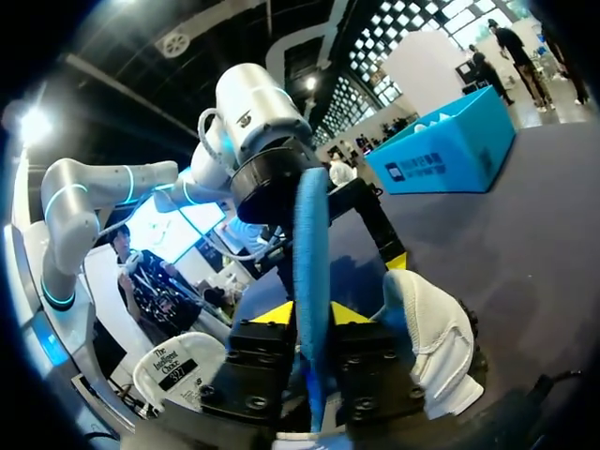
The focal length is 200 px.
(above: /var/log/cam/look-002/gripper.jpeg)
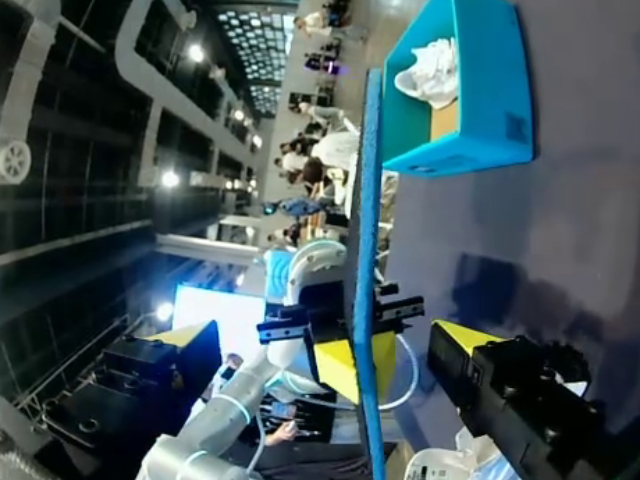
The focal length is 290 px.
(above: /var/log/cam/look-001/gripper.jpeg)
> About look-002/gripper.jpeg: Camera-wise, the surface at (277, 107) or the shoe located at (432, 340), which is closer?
the shoe located at (432, 340)
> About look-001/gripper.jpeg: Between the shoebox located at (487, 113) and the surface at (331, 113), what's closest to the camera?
The shoebox located at (487, 113) is nearer.
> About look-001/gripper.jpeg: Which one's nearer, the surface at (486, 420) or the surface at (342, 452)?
The surface at (486, 420) sits closer.
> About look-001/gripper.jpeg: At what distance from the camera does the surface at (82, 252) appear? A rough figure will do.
Roughly 410 cm from the viewpoint.
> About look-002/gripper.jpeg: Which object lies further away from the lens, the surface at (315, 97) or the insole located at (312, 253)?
Looks like the surface at (315, 97).
